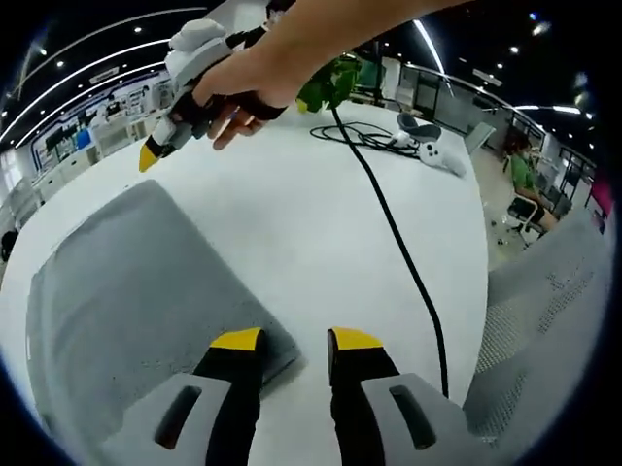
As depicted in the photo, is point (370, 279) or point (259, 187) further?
point (259, 187)

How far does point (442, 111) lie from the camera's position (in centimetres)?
403.5

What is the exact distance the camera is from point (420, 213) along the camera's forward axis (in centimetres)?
26.1

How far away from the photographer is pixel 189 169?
34.3cm

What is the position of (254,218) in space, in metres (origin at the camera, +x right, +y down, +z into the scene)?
(-0.058, -0.021, 0.236)

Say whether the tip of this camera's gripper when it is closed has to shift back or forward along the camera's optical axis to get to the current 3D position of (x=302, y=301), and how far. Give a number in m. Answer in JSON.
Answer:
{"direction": "forward", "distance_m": 0.037}

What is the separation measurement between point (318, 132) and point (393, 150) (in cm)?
21.4

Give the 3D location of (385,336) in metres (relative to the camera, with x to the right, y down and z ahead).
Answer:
(0.063, 0.077, 0.138)

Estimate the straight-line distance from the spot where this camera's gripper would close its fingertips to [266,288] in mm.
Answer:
53

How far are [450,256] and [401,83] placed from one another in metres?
6.638

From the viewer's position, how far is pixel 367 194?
0.935ft

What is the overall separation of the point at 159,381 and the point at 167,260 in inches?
4.90

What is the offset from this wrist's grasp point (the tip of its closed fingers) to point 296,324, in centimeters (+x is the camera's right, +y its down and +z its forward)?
(-0.3, 1.6, 2.2)

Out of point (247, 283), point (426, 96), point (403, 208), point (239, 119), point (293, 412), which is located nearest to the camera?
point (293, 412)

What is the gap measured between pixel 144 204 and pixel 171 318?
0.226 metres

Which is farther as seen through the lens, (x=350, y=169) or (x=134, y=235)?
(x=350, y=169)

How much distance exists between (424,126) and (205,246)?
0.648m

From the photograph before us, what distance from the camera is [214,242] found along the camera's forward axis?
0.672ft

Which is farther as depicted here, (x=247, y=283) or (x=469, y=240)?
(x=469, y=240)

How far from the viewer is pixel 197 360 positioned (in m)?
0.116

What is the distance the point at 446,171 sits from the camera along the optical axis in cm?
40.4

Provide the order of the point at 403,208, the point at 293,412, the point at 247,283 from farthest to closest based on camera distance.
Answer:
the point at 403,208 → the point at 247,283 → the point at 293,412

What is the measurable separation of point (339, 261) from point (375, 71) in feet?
6.167

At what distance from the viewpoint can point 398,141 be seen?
450 millimetres

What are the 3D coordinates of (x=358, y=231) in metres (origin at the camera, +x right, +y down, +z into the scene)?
(0.061, -0.006, 0.226)

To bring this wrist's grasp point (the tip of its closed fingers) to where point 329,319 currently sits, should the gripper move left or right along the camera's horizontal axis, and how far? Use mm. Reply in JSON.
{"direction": "right", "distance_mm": 23}

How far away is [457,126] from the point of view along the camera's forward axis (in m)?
3.996
